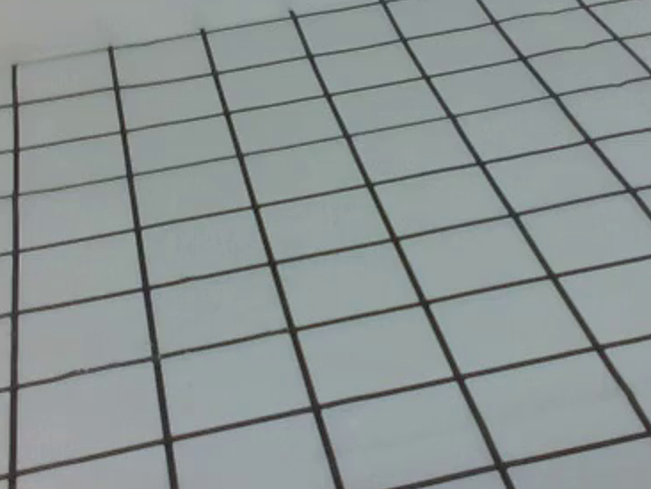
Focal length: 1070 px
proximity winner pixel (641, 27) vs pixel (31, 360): pixel (31, 360)
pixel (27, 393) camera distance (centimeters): 30.5
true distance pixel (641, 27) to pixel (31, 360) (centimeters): 29.9
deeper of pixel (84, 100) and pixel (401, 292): pixel (84, 100)
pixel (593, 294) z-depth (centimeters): 33.6
